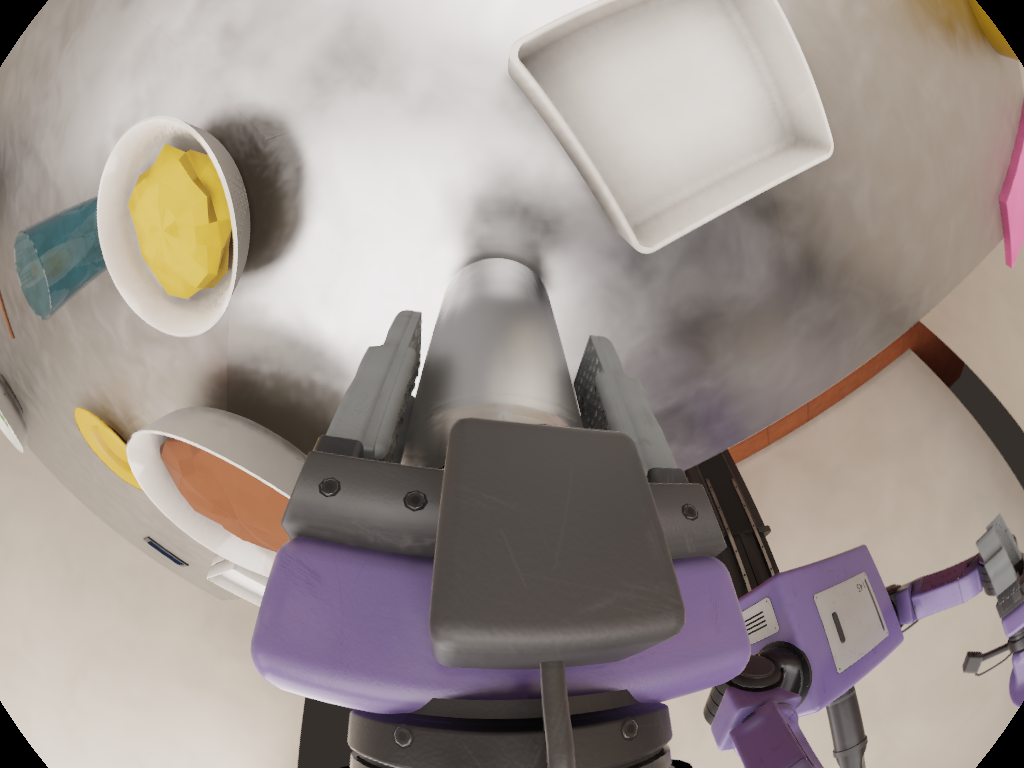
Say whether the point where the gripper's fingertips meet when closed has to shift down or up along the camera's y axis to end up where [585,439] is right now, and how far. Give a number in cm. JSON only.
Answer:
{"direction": "down", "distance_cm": 2.4}

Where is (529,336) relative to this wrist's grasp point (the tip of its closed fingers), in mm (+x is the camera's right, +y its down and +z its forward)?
(11, -4, -13)

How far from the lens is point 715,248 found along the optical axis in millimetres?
217

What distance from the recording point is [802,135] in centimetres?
14.3

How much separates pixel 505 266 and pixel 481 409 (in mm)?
120

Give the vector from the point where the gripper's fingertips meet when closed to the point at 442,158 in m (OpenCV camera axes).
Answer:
(-0.037, -0.117, 0.024)

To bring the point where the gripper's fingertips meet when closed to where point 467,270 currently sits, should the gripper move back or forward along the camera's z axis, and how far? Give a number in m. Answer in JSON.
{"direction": "forward", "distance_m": 0.048}

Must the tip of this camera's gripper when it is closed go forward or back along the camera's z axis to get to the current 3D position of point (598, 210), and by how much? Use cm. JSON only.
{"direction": "forward", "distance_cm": 4.7}

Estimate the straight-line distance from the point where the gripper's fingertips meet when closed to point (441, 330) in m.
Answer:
0.030

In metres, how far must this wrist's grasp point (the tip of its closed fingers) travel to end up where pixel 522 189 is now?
0.109

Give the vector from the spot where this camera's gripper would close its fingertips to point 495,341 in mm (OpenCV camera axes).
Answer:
(-2, -1, -22)

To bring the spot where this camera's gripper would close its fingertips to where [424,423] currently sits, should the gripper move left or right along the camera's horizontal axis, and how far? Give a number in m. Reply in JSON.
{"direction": "left", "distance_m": 0.024}

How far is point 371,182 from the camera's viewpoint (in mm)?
187

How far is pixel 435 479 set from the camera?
0.233 feet

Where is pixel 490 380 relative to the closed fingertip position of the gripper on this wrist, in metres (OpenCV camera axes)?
(-0.003, 0.014, -0.040)

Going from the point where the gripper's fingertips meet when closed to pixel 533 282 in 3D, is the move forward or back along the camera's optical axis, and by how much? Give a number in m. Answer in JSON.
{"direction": "forward", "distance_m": 0.042}

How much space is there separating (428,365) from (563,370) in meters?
0.055

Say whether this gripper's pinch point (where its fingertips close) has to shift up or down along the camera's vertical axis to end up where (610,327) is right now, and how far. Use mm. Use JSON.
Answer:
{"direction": "up", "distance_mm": 26}

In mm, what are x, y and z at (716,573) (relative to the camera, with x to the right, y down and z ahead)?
(43, 40, 60)
